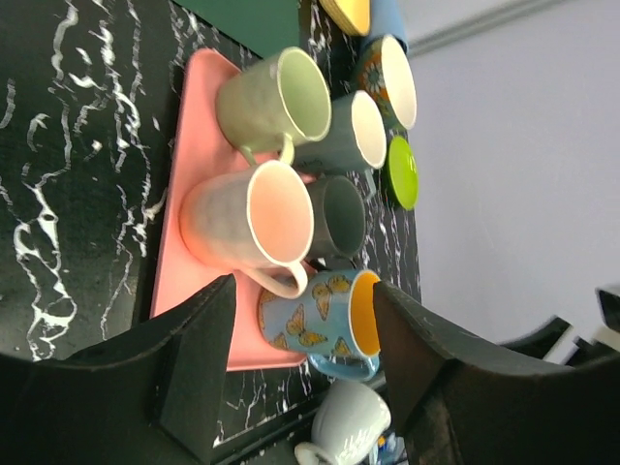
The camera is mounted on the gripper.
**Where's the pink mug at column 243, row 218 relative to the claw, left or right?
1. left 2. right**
1. left

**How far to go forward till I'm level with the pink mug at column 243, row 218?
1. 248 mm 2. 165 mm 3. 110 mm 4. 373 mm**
3. 110 mm

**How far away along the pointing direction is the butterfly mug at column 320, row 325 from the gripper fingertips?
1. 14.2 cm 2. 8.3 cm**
2. 8.3 cm

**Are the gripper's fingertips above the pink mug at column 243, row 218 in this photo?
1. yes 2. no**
2. no

